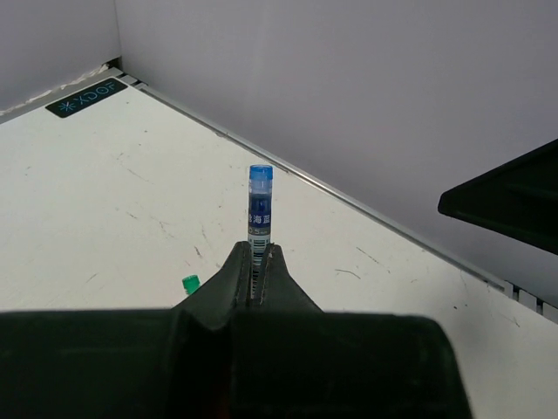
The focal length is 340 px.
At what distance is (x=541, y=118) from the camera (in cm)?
32.6

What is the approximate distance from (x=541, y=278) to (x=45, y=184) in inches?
22.86

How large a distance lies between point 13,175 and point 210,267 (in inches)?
9.19

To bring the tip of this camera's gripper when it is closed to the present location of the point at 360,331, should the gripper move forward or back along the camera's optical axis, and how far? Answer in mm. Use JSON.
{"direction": "back", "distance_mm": 117}

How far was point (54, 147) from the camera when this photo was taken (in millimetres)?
394

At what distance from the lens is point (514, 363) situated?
13.25 inches

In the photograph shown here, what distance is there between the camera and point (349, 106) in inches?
16.23

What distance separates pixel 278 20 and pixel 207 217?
0.241 metres

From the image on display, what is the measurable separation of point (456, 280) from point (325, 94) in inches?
10.50

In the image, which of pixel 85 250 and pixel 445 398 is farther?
pixel 85 250

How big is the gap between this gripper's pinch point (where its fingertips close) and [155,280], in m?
0.202

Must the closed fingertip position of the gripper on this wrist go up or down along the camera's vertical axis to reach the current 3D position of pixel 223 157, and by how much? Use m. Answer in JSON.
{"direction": "up", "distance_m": 0.087}

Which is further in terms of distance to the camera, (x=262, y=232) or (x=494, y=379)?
(x=494, y=379)

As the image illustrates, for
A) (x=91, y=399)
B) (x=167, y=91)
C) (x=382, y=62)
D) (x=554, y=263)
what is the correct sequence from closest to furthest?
(x=91, y=399), (x=382, y=62), (x=554, y=263), (x=167, y=91)

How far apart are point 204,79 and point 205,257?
0.931ft

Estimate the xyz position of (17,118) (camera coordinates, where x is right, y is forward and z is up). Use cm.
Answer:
(-31.0, 41.1, 11.5)

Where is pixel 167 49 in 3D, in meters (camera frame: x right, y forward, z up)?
(-0.152, 0.495, 0.238)

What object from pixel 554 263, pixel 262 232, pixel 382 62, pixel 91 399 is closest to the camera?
pixel 91 399

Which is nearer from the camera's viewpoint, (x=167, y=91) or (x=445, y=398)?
(x=445, y=398)

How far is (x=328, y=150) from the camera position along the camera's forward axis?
1.515 ft

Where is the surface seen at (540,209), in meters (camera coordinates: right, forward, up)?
(0.130, 0.164, 0.001)

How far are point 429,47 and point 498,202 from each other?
22.8 cm

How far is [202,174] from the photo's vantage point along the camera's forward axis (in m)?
0.414

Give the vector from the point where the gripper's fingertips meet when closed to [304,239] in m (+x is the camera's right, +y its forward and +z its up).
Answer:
(0.041, 0.233, -0.013)

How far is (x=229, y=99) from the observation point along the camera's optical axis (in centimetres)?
49.4

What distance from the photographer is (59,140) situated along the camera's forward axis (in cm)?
40.3

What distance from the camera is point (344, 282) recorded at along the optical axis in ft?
1.169
